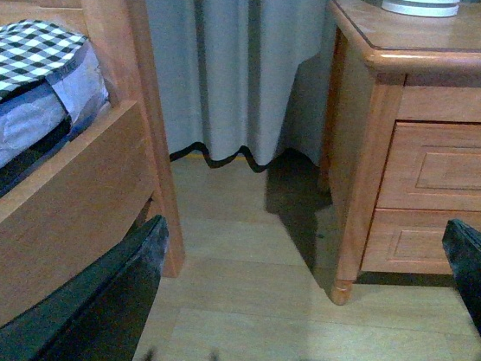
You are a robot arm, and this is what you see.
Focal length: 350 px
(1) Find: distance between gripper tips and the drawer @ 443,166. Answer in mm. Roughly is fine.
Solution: Around 429 mm to the drawer @ 443,166.
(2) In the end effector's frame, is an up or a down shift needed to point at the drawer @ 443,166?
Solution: The gripper should go down.
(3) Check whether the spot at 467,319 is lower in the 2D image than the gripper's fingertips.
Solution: Yes.
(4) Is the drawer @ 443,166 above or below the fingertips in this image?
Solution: In the image, the drawer @ 443,166 is above the fingertips.
